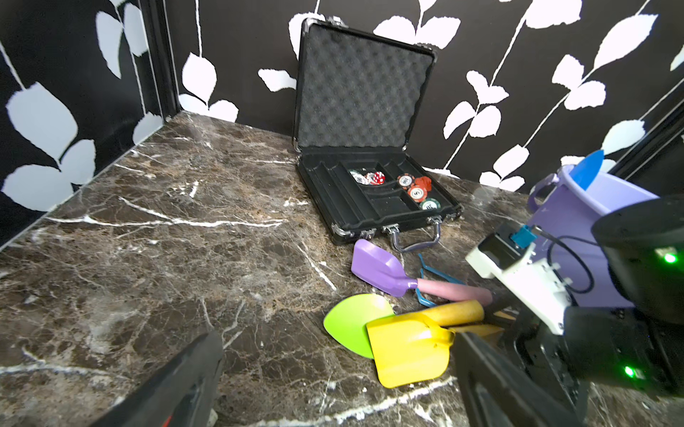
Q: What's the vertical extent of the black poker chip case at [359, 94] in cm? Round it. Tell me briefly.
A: Its top is 23 cm up.
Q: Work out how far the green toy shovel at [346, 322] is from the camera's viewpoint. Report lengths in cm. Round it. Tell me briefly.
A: I'd estimate 27 cm.
